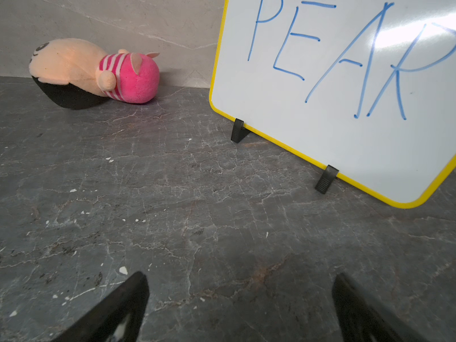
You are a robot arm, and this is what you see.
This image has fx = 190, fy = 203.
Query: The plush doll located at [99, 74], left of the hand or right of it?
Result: The plush doll located at [99, 74]? left.
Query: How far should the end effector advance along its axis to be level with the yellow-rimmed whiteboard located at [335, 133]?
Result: Approximately 14.5cm.
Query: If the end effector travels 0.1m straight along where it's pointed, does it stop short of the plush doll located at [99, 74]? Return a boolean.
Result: True
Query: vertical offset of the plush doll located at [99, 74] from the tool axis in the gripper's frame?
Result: The gripper should go 8.0cm up.
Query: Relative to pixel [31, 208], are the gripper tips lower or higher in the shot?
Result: The gripper tips are lower in the shot.
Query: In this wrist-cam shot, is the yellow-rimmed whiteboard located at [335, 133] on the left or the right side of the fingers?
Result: Should be right.
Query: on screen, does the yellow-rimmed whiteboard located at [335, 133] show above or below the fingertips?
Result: The yellow-rimmed whiteboard located at [335, 133] appears above the fingertips in the picture.
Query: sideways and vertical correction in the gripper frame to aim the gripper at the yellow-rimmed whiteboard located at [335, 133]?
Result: The gripper should go 10.0cm right and 2.8cm up.
